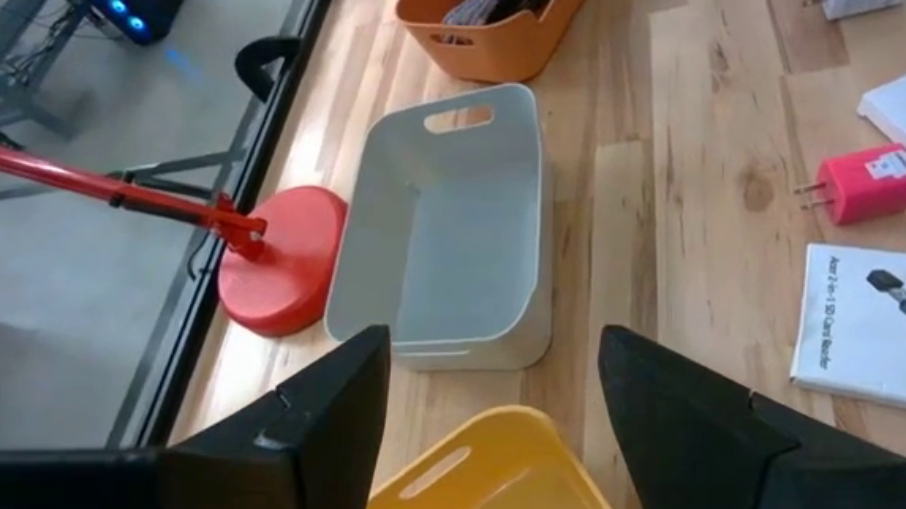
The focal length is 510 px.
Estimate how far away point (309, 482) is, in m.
0.064
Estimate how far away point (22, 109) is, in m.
3.231
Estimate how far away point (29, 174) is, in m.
0.385
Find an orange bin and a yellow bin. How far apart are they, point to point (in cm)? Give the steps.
Orange bin: pixel (503, 52), depth ≈ 44.7 cm
Yellow bin: pixel (498, 489), depth ≈ 31.6 cm
Offset in the image plane ≈ 32.5 cm
Depth offset = 44.7 − 31.6 = 13.1 cm
Distance = √(offset in the image plane² + depth offset²) = √(32.5² + 13.1²) = 35.0 cm
